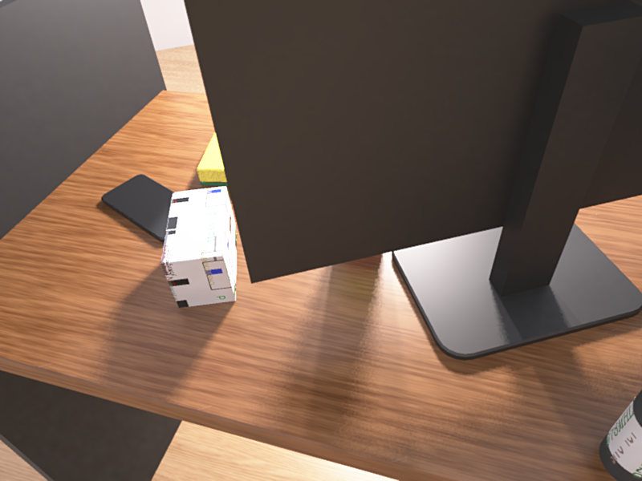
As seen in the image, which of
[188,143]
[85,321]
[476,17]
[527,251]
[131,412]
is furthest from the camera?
[131,412]

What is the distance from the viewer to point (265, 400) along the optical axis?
0.44m

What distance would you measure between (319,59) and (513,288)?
1.026 ft

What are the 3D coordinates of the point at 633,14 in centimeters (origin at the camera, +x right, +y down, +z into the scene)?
(20.5, -14.8, 32.0)

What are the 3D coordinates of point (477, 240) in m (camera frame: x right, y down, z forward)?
(0.179, 0.000, 0.559)

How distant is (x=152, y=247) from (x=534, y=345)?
43.9 centimetres

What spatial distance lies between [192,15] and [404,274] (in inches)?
13.50

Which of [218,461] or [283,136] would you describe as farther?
[218,461]

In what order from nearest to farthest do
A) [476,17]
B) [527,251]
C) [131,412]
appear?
1. [476,17]
2. [527,251]
3. [131,412]

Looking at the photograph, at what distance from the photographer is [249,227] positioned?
1.276ft

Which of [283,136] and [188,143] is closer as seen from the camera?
[283,136]

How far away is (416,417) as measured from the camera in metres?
0.42

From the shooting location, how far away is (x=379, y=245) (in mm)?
441

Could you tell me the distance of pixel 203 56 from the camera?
0.29m

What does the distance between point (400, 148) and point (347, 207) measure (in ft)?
0.21

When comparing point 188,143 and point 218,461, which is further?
point 218,461

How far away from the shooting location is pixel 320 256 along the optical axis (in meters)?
0.43

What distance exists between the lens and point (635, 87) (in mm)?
392

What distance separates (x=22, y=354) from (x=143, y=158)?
34.7 cm

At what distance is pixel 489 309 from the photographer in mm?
488

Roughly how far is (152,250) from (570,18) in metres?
0.48

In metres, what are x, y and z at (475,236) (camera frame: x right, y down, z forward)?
(0.178, -0.005, 0.564)

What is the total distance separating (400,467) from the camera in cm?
39.4
